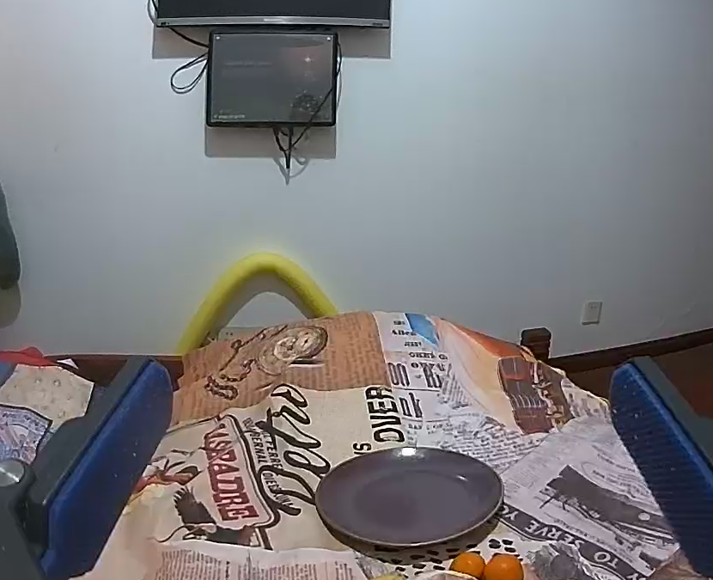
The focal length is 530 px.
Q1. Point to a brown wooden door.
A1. not in frame

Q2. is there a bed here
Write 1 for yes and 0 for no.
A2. 1

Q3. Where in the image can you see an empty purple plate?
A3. (411, 497)

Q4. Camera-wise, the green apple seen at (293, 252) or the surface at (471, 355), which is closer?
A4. no green apple visible

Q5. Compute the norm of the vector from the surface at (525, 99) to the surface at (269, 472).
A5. 155.0 cm

